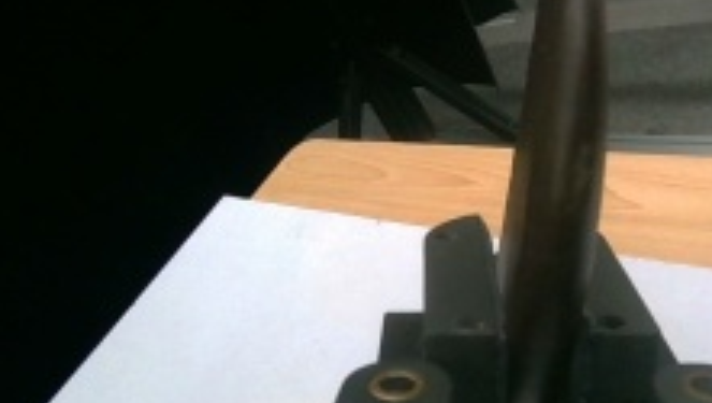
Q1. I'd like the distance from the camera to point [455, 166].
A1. 21.6 inches

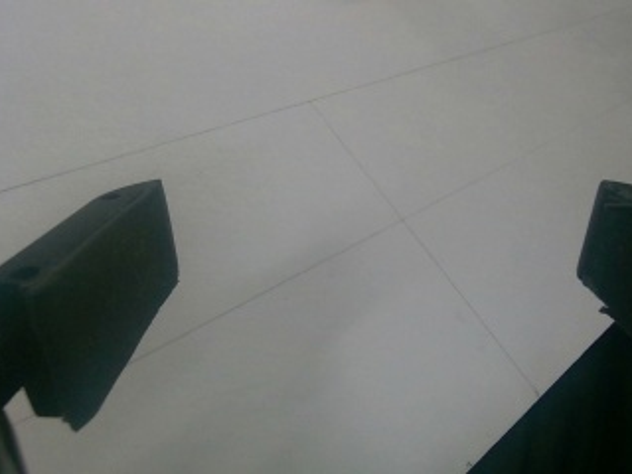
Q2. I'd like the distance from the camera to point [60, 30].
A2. 9.5 inches

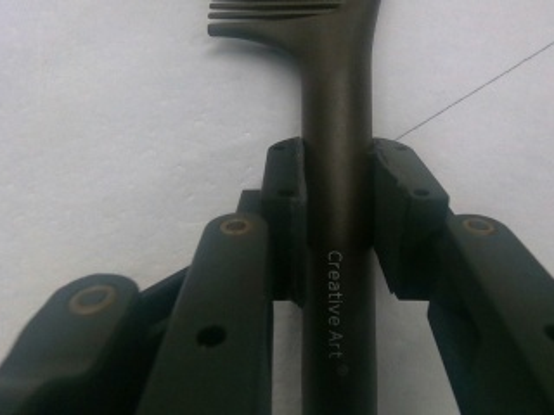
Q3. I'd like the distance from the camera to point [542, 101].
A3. 4.1 inches

